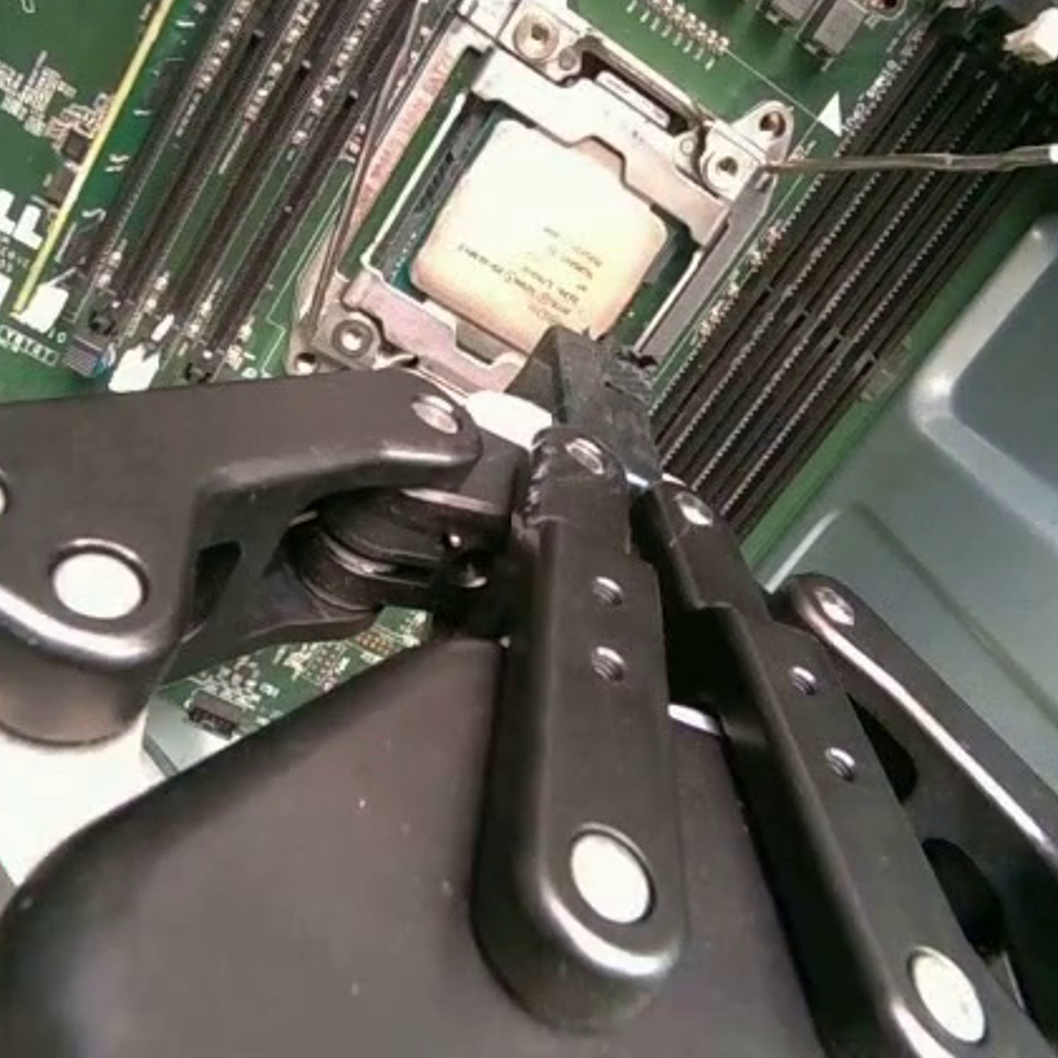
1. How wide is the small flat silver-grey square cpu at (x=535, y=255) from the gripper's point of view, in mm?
About 43mm.
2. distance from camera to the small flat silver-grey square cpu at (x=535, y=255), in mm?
It's roughly 203mm from the lens.
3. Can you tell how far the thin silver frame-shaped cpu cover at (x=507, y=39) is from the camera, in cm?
Its depth is about 18.9cm.
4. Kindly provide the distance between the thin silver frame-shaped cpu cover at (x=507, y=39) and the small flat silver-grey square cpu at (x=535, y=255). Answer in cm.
Somewhere around 4.2cm.
